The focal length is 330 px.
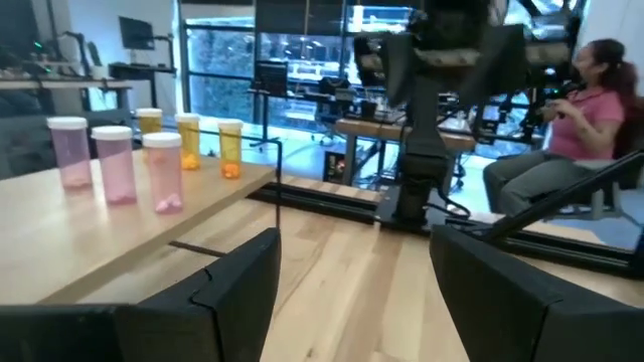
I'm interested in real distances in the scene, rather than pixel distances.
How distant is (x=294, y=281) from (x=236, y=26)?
4.492 meters

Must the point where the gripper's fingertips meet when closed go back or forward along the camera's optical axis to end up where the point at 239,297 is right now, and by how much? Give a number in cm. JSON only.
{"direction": "back", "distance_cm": 4.1}

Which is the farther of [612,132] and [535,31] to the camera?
[612,132]

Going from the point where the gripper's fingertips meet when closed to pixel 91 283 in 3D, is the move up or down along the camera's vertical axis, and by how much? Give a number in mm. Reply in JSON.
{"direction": "down", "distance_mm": 36}

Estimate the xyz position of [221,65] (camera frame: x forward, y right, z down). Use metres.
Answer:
(4.393, -1.399, -1.601)

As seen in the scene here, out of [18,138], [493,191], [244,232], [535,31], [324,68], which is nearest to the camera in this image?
[535,31]

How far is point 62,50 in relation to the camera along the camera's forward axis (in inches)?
116.27

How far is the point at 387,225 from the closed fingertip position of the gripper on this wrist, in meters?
0.494

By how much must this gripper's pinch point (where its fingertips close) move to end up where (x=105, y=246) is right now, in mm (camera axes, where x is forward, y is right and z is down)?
(97, -151, 21)

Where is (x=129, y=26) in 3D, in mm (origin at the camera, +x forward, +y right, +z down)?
(3223, -1958, -1574)

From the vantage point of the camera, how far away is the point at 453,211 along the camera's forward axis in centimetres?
63.9

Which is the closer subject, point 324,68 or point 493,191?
point 493,191

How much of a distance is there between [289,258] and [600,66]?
6.711 ft

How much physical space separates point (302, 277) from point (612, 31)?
4.040 m

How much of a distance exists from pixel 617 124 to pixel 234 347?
212.2 cm

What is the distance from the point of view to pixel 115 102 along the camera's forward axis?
320.8cm

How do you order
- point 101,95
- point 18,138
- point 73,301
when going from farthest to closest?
point 101,95 > point 18,138 > point 73,301

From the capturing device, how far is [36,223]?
0.226 m

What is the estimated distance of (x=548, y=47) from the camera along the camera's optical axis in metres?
0.249

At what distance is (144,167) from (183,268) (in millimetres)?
153

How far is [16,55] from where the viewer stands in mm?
2708

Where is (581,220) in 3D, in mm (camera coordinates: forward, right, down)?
(1797, 1425, 204)

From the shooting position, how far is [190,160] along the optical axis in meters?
0.369

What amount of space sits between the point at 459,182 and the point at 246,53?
3113 mm

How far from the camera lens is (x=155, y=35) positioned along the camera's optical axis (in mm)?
3646

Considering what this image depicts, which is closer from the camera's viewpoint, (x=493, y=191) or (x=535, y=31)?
(x=535, y=31)

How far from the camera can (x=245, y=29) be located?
13.761 ft
